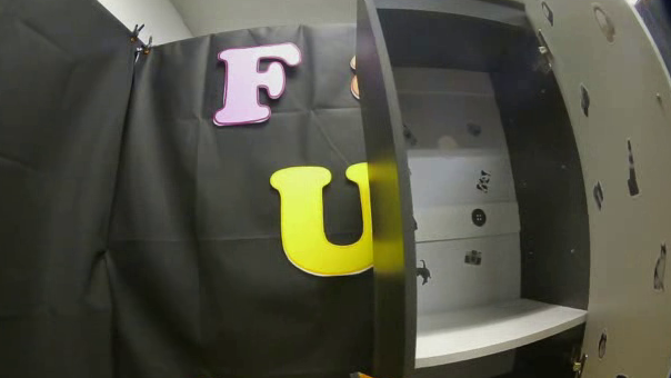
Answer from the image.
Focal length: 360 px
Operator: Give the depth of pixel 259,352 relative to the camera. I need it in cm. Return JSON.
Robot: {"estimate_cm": 80.0}
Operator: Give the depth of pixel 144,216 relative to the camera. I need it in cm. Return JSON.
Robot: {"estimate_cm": 89.7}
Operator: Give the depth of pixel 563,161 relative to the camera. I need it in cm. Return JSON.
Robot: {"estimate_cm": 58.8}
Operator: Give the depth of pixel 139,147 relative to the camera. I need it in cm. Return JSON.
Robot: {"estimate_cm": 96.5}
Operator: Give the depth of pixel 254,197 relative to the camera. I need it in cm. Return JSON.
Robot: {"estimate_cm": 91.9}
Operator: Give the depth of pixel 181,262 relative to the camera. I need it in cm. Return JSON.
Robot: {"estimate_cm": 85.8}
